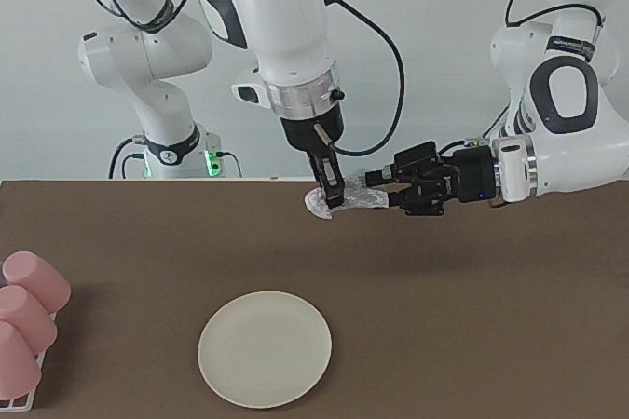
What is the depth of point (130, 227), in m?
1.16
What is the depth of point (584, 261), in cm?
112.0
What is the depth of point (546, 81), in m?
0.74
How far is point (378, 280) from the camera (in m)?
1.09
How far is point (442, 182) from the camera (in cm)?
79.2
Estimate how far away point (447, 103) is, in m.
1.85
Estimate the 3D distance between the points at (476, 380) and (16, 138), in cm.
173.2
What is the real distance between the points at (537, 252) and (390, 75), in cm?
89.0
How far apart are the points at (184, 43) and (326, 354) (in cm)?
65.9
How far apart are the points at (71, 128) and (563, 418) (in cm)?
172.2
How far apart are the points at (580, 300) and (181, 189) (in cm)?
83.9
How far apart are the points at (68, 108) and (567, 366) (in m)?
1.66
